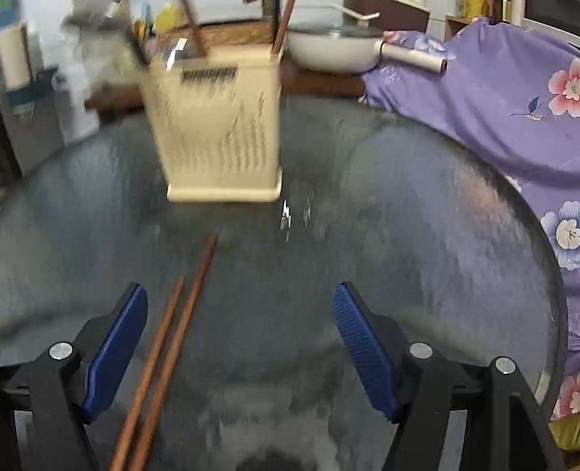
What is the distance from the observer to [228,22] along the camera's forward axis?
0.94 m

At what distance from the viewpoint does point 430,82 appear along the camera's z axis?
70.1cm

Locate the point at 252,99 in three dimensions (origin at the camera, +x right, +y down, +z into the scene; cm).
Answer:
(-3.3, -12.8, 28.1)

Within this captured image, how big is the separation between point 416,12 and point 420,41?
237mm

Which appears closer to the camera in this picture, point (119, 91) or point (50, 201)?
point (50, 201)

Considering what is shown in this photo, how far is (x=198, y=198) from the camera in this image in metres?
0.36

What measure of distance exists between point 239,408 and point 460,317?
190 mm

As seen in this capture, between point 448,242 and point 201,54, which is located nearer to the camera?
point 201,54

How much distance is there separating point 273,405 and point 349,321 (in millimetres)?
124

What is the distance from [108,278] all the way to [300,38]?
75.2 cm

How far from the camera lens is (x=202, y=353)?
0.22m

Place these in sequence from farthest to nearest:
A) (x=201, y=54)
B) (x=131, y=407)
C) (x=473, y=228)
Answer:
(x=473, y=228) > (x=201, y=54) > (x=131, y=407)

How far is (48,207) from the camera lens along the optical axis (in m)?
0.34

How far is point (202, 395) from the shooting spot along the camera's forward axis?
194 millimetres

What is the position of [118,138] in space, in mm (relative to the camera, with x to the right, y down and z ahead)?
(-312, -176, 506)

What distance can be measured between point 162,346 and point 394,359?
192 mm

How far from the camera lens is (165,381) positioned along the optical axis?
7.70 inches

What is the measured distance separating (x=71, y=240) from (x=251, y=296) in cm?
22.1

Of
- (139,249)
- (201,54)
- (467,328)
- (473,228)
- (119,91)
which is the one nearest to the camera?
(467,328)

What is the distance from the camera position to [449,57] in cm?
67.7

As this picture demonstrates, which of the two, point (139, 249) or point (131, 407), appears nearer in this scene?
point (131, 407)

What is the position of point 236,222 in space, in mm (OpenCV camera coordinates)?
(-56, -14, 333)

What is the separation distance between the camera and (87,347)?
6.9 centimetres
